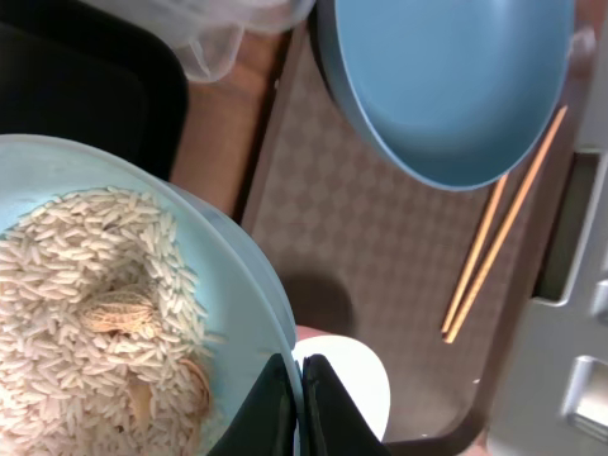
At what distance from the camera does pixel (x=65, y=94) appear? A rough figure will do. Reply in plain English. That's 18 cm.
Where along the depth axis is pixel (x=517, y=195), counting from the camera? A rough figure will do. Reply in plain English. Depth: 37 cm.
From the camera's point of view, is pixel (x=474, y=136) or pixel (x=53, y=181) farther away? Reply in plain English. It's pixel (x=474, y=136).
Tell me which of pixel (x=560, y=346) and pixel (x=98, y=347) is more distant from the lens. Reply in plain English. Pixel (x=560, y=346) lies farther out.
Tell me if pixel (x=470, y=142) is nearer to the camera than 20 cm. no
